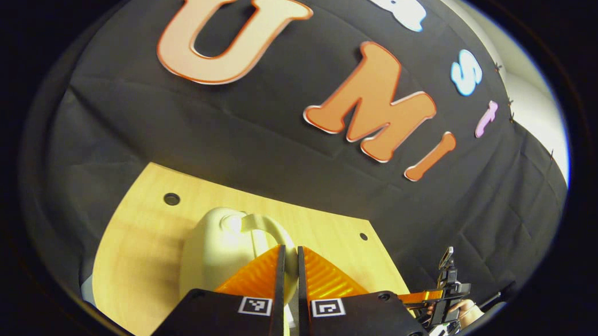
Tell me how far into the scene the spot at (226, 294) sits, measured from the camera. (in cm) Somewhere near 6.3 centimeters.
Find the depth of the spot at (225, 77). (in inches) I'd say 13.9 inches.
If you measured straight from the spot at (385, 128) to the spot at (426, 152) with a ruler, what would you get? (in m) Close to 0.282 meters.
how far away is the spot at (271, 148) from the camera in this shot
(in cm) About 52.6 centimeters.
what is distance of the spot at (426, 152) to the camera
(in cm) That's 62.4 centimeters.
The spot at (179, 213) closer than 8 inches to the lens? no
